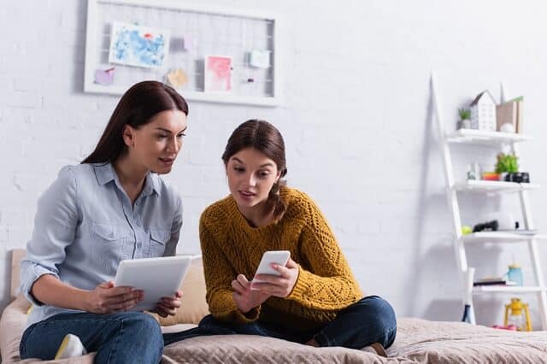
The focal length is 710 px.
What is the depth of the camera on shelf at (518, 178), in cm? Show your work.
Edges: (504, 177), (529, 177)
Real span ≈ 12.2 cm
Span in pixels = 529 - 504 = 25 px
Depth = focal length × real span / span in pixels = 710 × 12.2 / 25 = 346.5 cm
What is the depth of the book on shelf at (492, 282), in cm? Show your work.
Edges: (473, 284), (515, 282)
Real span ≈ 19.7 cm
Span in pixels = √((515 - 473)² + (284 - 282)²) = 42 px
Depth = focal length × real span / span in pixels = 710 × 19.7 / 42 = 333.0 cm
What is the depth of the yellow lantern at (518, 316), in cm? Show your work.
Edges: (518, 297), (518, 330)
Real span ≈ 15.4 cm
Span in pixels = 330 - 297 = 33 px
Depth = focal length × real span / span in pixels = 710 × 15.4 / 33 = 331.3 cm
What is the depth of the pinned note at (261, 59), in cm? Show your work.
Edges: (248, 59), (270, 59)
Real span ≈ 9.9 cm
Span in pixels = 270 - 248 = 22 px
Depth = focal length × real span / span in pixels = 710 × 9.9 / 22 = 319.5 cm
